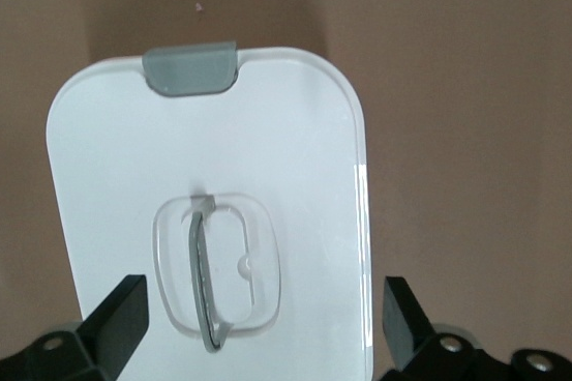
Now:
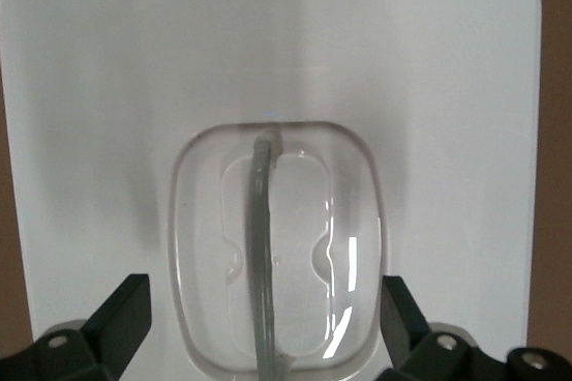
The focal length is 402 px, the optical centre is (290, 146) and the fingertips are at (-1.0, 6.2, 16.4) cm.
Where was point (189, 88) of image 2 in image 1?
[158, 177]
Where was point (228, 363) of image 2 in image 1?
[193, 327]
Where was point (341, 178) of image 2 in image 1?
[252, 223]
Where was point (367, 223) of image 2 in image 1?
[269, 247]
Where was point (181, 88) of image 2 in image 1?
[154, 177]
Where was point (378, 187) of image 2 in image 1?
[273, 228]
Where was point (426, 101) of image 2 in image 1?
[295, 180]
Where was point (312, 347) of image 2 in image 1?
[242, 317]
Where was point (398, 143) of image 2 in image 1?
[282, 203]
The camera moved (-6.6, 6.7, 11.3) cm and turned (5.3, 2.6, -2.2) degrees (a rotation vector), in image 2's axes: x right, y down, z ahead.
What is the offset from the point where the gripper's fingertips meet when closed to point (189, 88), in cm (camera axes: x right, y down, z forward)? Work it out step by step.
Match in image 1: (158, 177)
Lens distortion: small
Without the rotation = (158, 177) rotated by (-5.3, -2.6, 2.2) degrees = (134, 210)
Shift in y = 210 − 88 = 122 px
Pixels from centre = 210 − 146 = 64 px
Depth = (focal length × move down − pixels from centre × move ahead) / shift = (402 × 6.7 − 64 × 11.3) / 122 = (2693.4 − 723.2) / 122 = 1970.2 / 122 = 16.1 cm
Right of the camera = (x − centre x) × depth / focal length = (189 − 290) × 16.1 / 402 = -4.0 cm
Down from the camera = (y − centre y) × depth / focal length = (88 − 146) × 16.1 / 402 = -2.3 cm
Offset = (right, down, depth) − fingertips = (-4.0, -2.3, 16.1) − (-1.0, 6.2, 16.4) = (-3.0, -8.5, -0.3) cm
Would the fingertips close on that exact spot? no
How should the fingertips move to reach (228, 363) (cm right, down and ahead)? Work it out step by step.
Match in image 1: (193, 327)
Lens distortion: small
Without the rotation = (193, 327) rotated by (-5.3, -2.6, 2.2) degrees = (160, 372)
Shift in x = 160 − 228 = -68 px
Pixels from centre = 160 − 290 = -130 px
Depth = (focal length × move right − pixels from centre × move ahead) / shift = (402 × (-6.6) − (-130) × 11.3) / (-68) = (-2653.2 − (-1469)) / (-68) = -1184.2 / (-68) = 17.4 cm
Right of the camera = (x − centre x) × depth / focal length = (228 − 290) × 17.4 / 402 = -2.7 cm
Down from the camera = (y − centre y) × depth / focal length = (363 − 146) × 17.4 / 402 = 9.4 cm
Offset = (right, down, depth) − fingertips = (-2.7, 9.4, 17.4) − (-1.0, 6.2, 16.4) = (-1.7, 3.2, 1.0) cm
Would the fingertips close on that exact spot? no
